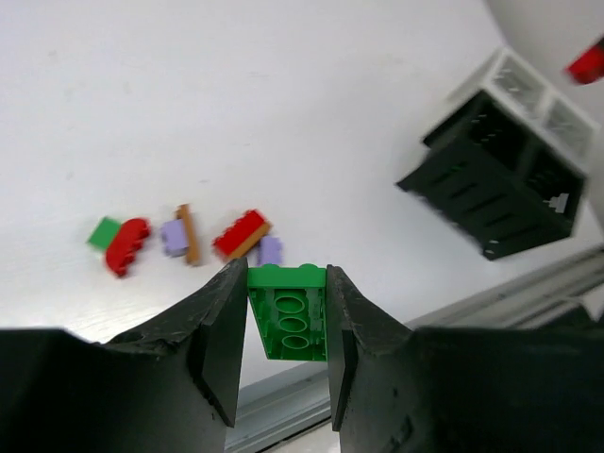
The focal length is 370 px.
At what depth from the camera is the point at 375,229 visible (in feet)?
1.66

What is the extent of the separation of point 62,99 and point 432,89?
1.795 ft

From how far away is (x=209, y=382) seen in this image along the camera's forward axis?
0.275 ft

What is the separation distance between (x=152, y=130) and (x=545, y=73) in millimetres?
759

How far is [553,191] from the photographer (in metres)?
0.50

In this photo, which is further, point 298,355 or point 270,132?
point 270,132

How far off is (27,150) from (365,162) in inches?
16.17

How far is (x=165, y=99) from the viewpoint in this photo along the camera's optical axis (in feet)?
1.52

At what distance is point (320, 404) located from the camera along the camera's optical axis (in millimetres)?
419

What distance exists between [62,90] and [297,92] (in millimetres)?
294

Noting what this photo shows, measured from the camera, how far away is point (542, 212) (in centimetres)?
43.5

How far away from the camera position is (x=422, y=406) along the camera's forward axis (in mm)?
40

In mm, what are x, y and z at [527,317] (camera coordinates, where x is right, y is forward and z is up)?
(343, 559, -133)

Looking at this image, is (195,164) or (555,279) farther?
(555,279)

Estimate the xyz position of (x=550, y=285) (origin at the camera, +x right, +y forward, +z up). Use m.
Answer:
(0.408, 0.603, -0.091)

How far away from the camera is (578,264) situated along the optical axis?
2.105 feet

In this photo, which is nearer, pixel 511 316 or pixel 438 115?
pixel 511 316

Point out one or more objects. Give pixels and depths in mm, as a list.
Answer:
- green brick (291, 330): 165 mm
